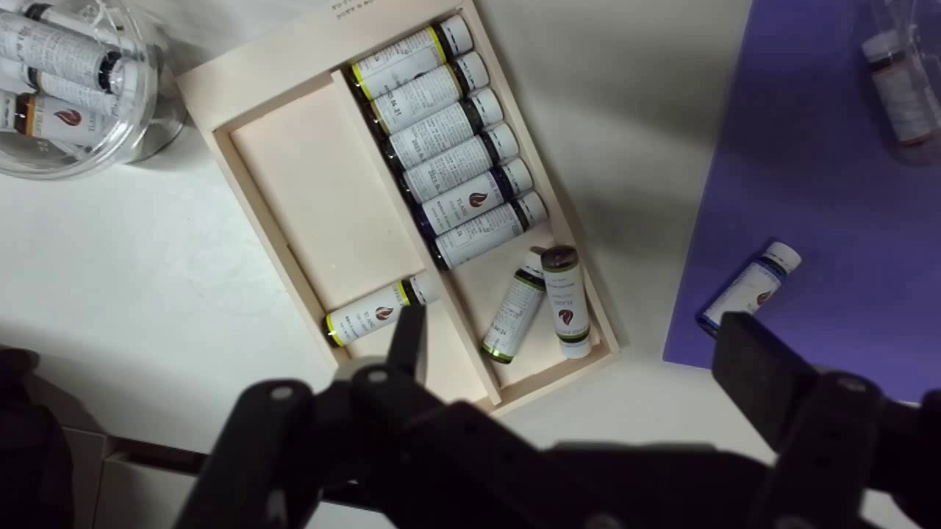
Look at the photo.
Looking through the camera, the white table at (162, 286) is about 36.8 cm away.
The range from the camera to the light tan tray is 36.0 cm.
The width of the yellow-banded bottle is 2.3 cm.
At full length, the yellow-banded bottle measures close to 7.4 cm.
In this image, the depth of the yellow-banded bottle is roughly 35.5 cm.
